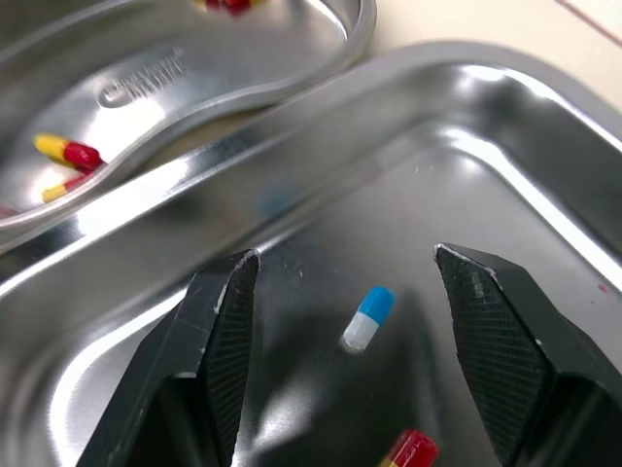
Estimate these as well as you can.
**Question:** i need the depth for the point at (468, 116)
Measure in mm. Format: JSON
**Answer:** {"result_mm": 131}

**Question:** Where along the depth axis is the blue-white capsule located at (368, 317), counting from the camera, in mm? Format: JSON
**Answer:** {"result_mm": 109}

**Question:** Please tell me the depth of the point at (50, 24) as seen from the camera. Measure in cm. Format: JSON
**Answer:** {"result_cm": 16}

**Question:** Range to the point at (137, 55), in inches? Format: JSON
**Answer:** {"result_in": 6}

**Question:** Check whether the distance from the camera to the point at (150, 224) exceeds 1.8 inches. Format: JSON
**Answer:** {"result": true}

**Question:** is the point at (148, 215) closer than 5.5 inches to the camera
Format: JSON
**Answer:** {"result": true}

